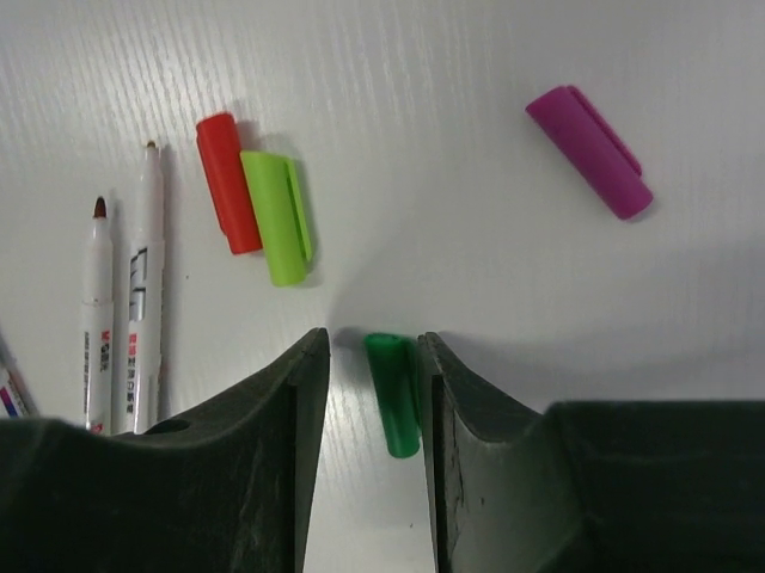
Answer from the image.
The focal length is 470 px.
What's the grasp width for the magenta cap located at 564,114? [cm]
1.4 centimetres
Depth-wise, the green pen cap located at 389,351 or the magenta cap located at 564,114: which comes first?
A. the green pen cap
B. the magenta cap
B. the magenta cap
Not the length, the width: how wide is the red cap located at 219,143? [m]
0.011 metres
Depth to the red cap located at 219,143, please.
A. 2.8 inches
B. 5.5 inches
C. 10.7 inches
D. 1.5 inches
B. 5.5 inches
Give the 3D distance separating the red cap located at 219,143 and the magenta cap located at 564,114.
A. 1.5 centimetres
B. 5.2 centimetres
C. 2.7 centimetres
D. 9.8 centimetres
D. 9.8 centimetres
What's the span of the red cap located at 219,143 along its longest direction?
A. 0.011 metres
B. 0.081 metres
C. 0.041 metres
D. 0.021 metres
C. 0.041 metres
